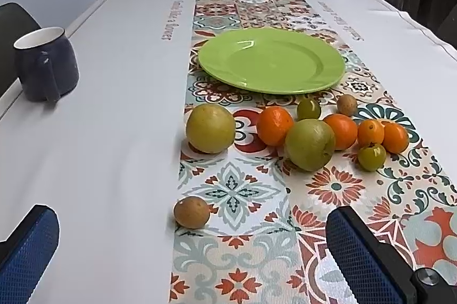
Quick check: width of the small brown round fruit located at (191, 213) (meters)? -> roughly 0.028 m
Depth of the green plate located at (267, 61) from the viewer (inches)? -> About 18.8 in from the camera.
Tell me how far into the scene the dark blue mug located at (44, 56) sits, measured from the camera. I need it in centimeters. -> Looks like 38.7 cm.
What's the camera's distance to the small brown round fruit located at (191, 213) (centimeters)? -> Depth: 24.2 cm.
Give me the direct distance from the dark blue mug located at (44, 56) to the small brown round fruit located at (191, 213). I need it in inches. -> 11.2 in or so.
